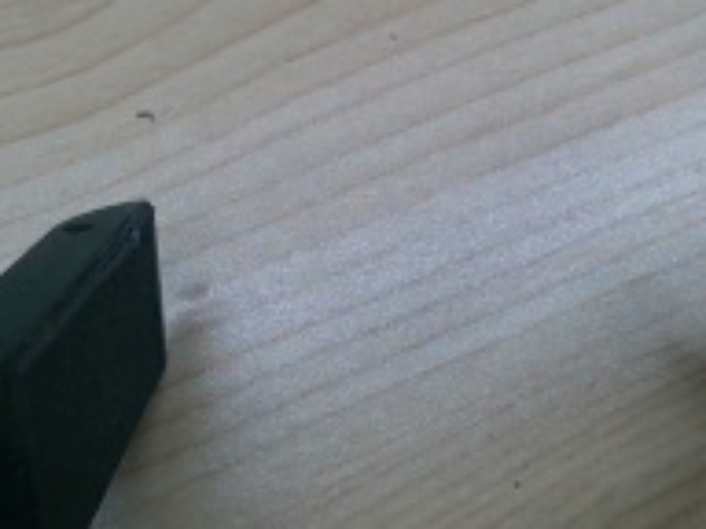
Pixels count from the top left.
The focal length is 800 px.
(1) Work out how far the spot at (141,306) is from the camera's viewpoint.
Solution: 8.7 cm.
(2) What's the distance from my viewpoint to the spot at (682,266)?
Solution: 11.6 cm.
(3) Is the distance from the camera to the spot at (123,251) smaller than the distance from the camera to the spot at (112,108)? Answer yes or no.
Solution: Yes.
(4) If you stretched a string from the spot at (704,387) straight to the spot at (112,108), how long would it be?
Solution: 9.8 cm.
